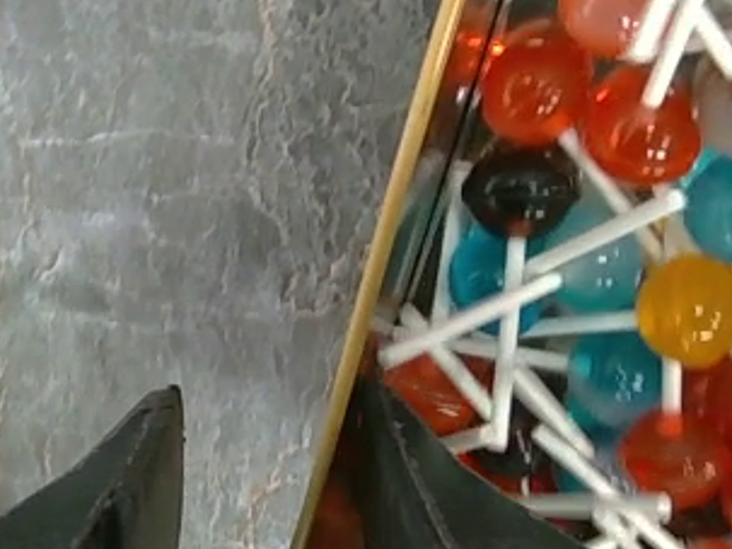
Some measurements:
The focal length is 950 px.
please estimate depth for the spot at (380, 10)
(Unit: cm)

around 14.4 centimetres

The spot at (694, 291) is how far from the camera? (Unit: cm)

around 12.7 centimetres

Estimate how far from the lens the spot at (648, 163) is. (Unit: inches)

around 4.9 inches

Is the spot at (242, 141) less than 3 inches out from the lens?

no

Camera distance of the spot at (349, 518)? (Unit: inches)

around 5.5 inches

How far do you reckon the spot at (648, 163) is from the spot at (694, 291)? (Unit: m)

around 0.018 metres

